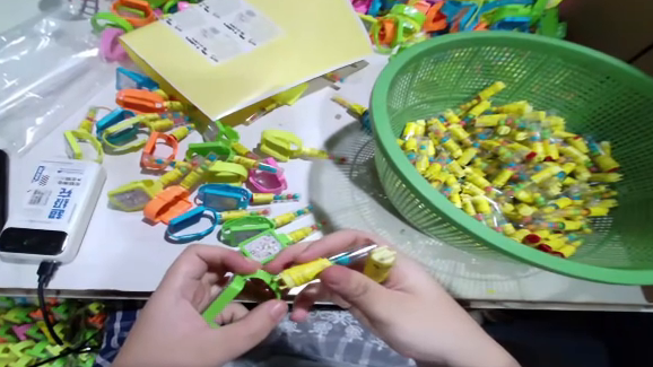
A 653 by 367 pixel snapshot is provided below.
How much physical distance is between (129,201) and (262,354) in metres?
0.272

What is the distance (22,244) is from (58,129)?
0.671ft

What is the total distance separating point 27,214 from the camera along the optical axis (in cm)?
30.3

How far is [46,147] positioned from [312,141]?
1.066 feet

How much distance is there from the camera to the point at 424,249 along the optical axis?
0.422 meters

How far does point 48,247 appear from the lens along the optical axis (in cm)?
28.8

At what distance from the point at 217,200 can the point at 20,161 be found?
0.795 ft

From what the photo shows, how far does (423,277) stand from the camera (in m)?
0.199

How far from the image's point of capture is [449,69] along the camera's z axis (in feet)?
1.869

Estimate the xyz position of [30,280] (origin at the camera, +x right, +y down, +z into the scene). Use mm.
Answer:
(-296, 125, 295)

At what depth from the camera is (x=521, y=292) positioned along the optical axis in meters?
0.425

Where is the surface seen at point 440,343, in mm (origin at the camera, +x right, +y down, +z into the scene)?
(63, 116, 190)

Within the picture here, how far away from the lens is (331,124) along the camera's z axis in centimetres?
50.9

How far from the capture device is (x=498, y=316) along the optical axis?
951 mm

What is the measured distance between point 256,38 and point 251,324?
0.479 metres

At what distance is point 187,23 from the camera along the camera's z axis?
0.494 meters

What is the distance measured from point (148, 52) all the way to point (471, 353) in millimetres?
583

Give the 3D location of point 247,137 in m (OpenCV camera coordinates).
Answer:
(-0.103, -0.078, 0.465)
